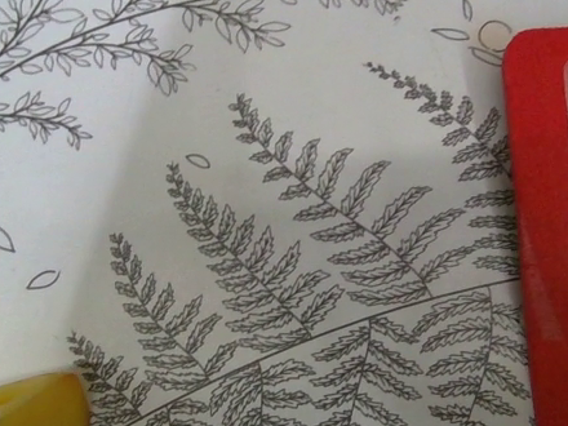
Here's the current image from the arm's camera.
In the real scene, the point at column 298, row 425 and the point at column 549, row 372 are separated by 4.8 cm, point to point.
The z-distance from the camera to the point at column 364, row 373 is 9.7 cm.
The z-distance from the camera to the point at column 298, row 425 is 9.6 cm.
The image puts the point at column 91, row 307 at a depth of 10.3 cm.
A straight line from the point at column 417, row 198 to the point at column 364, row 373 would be 3.6 cm long.
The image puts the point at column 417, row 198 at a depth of 10.0 cm.
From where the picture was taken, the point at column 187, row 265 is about 10.3 cm away.
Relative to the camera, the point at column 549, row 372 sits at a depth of 9.0 cm.
